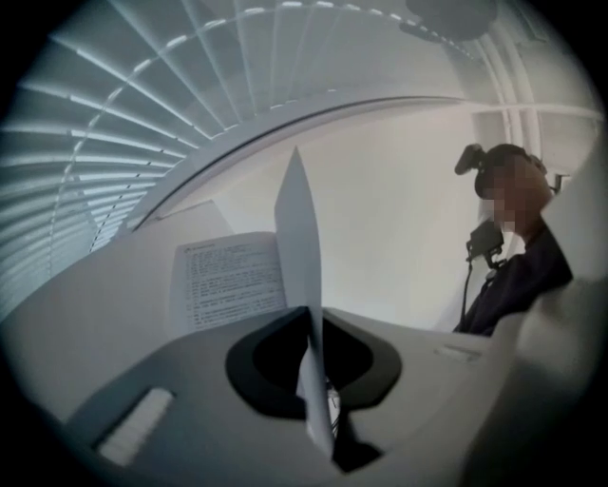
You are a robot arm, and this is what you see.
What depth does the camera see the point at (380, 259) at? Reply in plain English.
The image puts the point at (380, 259) at a depth of 64.6 centimetres.
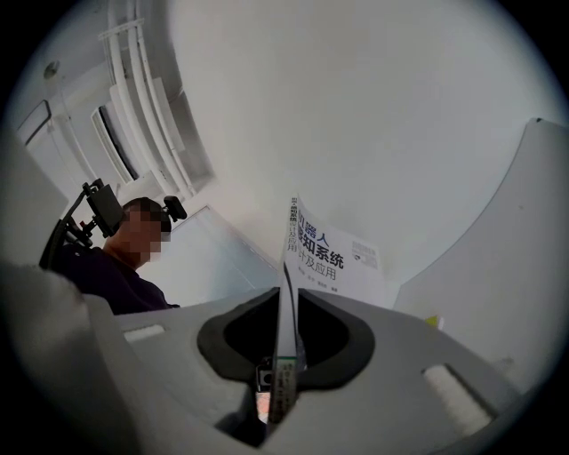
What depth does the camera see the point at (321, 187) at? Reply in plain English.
The image puts the point at (321, 187) at a depth of 49.8 centimetres.
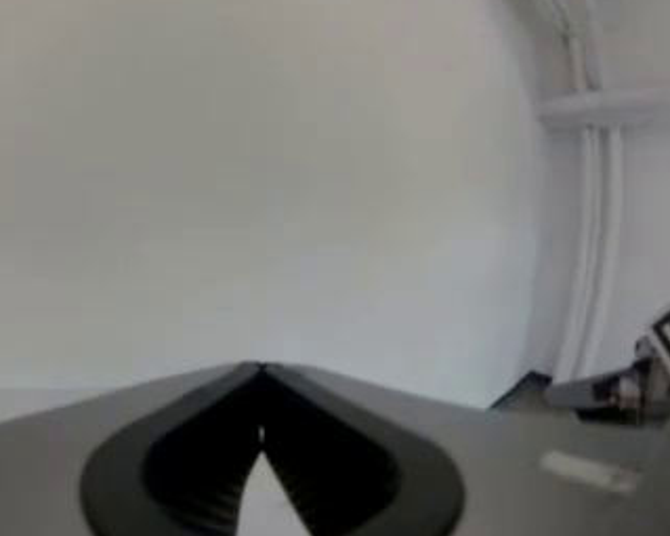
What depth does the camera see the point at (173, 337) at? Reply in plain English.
The image puts the point at (173, 337) at a depth of 56.1 centimetres.
